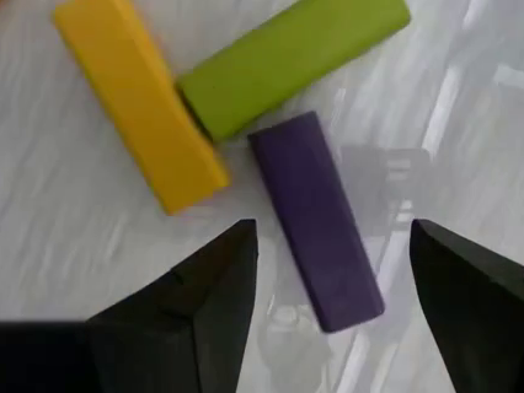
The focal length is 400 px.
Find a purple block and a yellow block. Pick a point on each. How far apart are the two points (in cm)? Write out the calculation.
Purple block: pixel (316, 221), depth ~ 13.6 cm
Yellow block: pixel (138, 91), depth ~ 12.9 cm
Gap across the image ~ 7.2 cm
Depth gap = 13.6 - 12.9 = 0.7 cm
Straight-line distance = sqrt(gap across the image**2 + depth gap**2) = sqrt(7.2**2 + 0.7**2) = 7.2 cm
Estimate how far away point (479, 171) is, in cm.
15.1
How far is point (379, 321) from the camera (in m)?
0.16
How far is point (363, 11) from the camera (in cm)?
12.7
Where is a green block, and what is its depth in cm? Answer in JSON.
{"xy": [292, 42], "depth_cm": 12.8}
